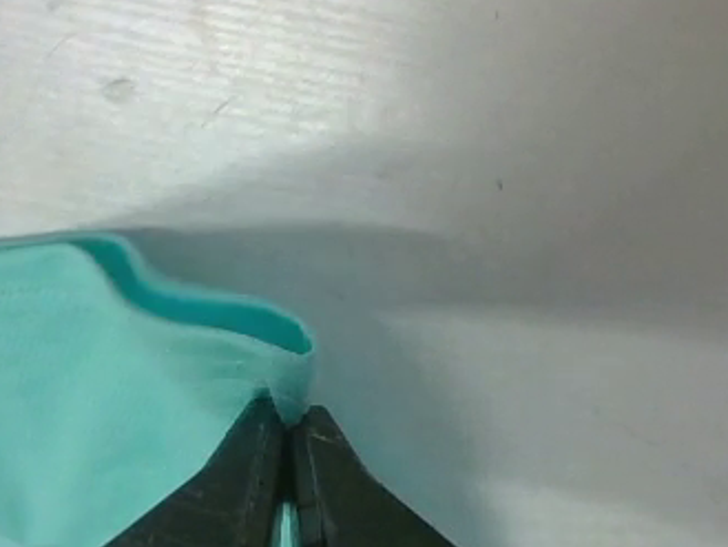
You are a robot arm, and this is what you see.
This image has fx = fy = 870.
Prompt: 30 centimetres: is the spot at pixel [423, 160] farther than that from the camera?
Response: No

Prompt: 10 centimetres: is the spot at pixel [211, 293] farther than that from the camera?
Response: Yes

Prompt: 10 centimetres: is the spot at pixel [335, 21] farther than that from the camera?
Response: Yes

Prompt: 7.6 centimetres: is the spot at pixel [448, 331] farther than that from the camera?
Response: Yes

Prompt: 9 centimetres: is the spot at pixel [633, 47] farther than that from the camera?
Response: Yes

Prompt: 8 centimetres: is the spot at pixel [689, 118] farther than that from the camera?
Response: Yes

